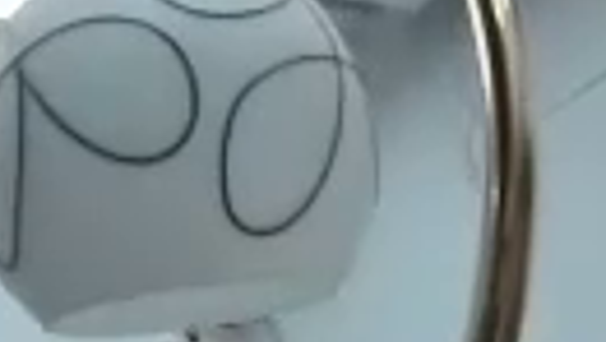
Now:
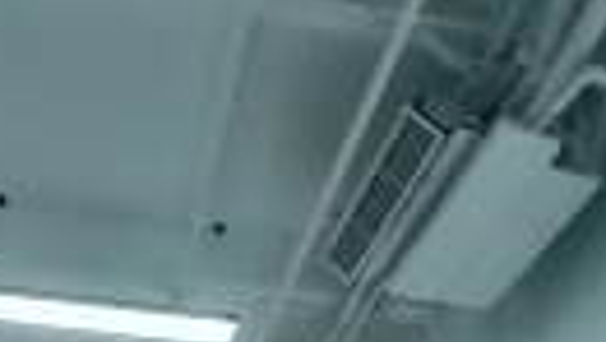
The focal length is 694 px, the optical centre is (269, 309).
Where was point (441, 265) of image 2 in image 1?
out of view
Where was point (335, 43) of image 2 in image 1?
out of view
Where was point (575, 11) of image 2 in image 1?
out of view
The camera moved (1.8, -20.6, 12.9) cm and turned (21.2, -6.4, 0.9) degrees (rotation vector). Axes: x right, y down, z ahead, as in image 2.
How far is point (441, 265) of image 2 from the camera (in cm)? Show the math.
Same point in image 1: out of view, so can't triangulate
Depth by eye ≈ 268.2 cm
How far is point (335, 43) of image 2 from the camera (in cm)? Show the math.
Same point in image 1: out of view, so can't triangulate
Depth by eye ≈ 254.1 cm
